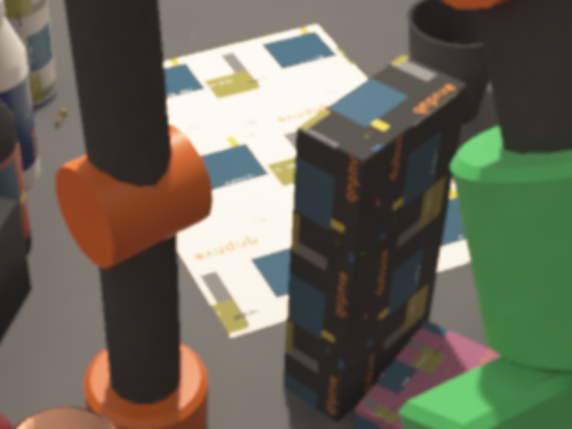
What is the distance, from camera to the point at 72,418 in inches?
20.48

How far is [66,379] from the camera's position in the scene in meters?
0.713

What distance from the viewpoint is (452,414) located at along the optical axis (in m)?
0.334

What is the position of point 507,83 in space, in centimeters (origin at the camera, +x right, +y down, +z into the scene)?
(6.0, -3.5, 33.7)

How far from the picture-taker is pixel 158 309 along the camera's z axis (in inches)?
24.14

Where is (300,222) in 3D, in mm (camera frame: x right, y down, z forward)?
(7, 5, 627)

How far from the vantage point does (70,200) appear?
576 mm

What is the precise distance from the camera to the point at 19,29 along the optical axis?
2.845 feet

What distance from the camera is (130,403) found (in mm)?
656

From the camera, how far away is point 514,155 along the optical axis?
342mm

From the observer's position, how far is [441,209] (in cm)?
67.0
